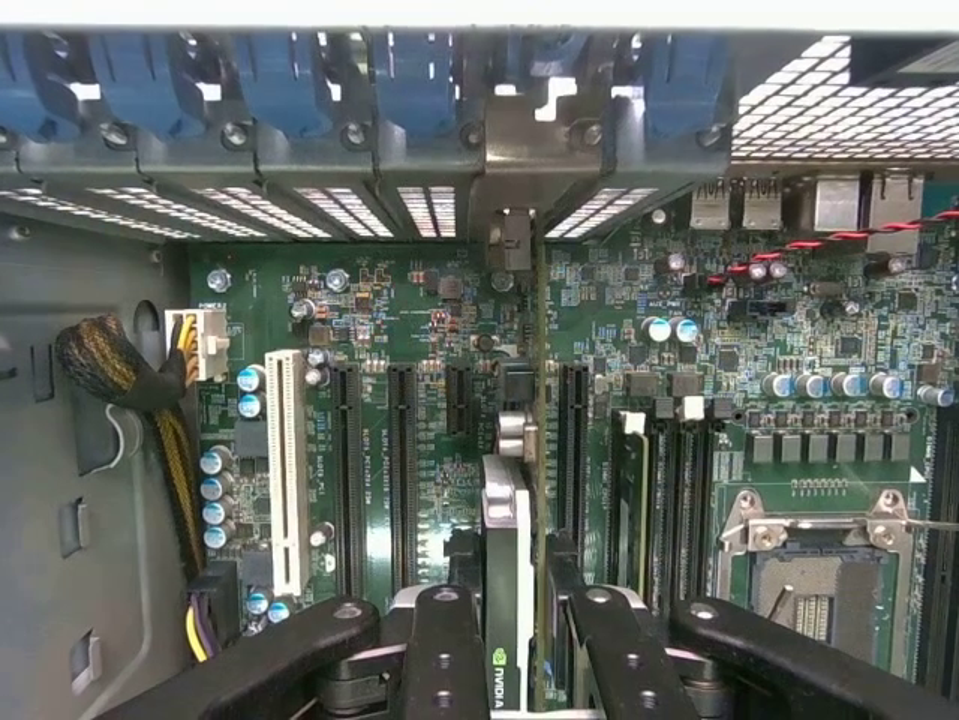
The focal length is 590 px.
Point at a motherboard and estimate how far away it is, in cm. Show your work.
Location: (743, 393)
Edge pixels: (199, 407), (936, 451)
Apparent span = √((936 - 199)² + (451 - 407)²) = 738 px
Real span ≈ 27.7 cm
Distance from the camera = focal length × real span / apparent span = 590 × 27.7 / 738 = 22.1 cm
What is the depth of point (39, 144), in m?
0.099
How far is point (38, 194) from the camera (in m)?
0.116
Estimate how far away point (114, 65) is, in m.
0.085
